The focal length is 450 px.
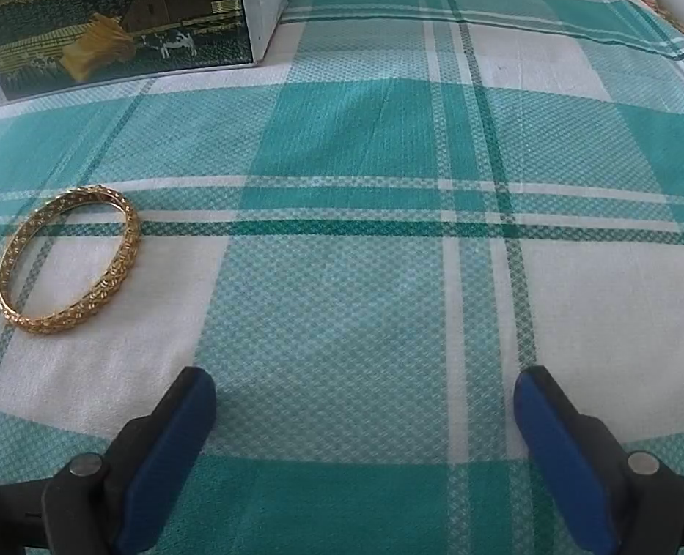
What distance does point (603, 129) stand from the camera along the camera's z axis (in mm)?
183

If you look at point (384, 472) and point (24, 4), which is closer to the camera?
point (384, 472)

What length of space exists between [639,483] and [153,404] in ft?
0.40

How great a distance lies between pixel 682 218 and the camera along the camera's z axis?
149 millimetres

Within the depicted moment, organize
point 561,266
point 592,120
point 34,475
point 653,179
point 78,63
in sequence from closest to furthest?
point 34,475, point 561,266, point 653,179, point 592,120, point 78,63

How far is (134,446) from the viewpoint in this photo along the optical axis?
0.08 meters

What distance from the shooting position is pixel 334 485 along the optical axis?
0.10 m

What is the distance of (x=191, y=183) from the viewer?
0.17m

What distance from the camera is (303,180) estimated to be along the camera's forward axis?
167 mm

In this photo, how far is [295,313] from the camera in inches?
5.31

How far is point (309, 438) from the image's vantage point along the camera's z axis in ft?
0.37

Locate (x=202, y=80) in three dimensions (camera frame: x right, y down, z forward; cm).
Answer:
(-7.6, -10.4, 21.7)

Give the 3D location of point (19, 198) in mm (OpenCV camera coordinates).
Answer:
(-155, -35, 173)

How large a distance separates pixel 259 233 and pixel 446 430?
89 mm

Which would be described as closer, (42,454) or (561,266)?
(42,454)

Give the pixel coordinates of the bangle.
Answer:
(56, 322)

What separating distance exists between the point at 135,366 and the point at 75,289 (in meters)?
0.04

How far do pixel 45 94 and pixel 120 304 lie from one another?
19.3 centimetres
